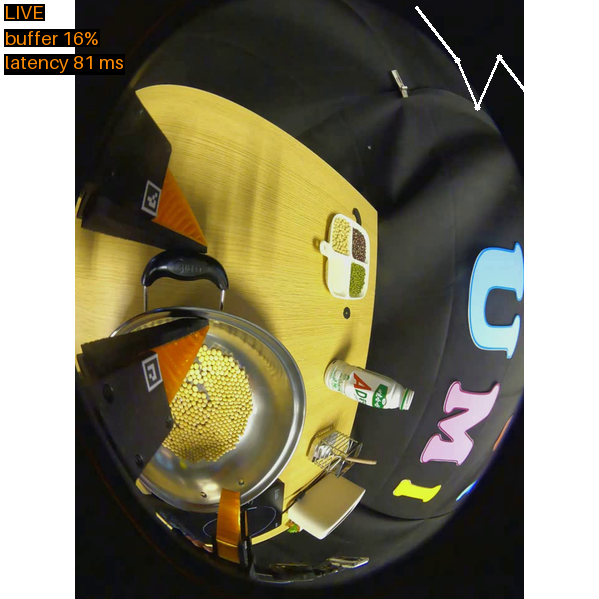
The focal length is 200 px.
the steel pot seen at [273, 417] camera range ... 23.1 centimeters
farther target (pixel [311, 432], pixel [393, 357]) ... pixel [393, 357]
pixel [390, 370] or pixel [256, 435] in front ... pixel [256, 435]
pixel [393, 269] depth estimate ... 51.9 centimeters
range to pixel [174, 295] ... 16.2 centimeters
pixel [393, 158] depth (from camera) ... 41.9 centimeters
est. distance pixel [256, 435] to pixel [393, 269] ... 55.1 centimeters
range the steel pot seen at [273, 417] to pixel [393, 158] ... 70.1 centimeters
